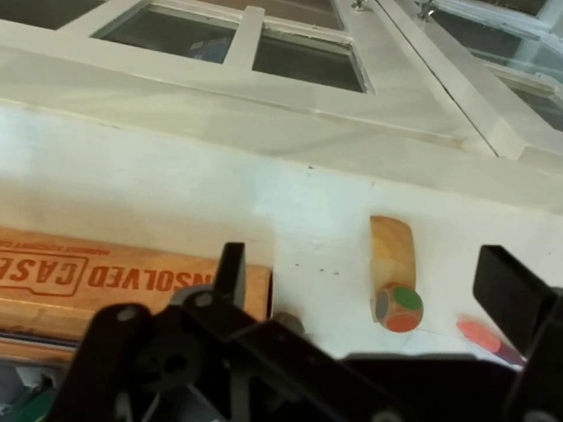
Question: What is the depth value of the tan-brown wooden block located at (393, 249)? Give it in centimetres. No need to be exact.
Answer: 23 centimetres.

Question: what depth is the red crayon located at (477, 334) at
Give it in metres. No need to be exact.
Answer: 0.29 metres.

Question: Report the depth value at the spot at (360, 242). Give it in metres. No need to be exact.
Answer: 0.25 metres.

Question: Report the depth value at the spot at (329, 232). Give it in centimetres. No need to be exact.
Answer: 25 centimetres.

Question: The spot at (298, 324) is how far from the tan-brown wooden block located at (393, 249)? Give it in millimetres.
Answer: 93 millimetres.

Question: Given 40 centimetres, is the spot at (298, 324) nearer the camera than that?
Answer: Yes.

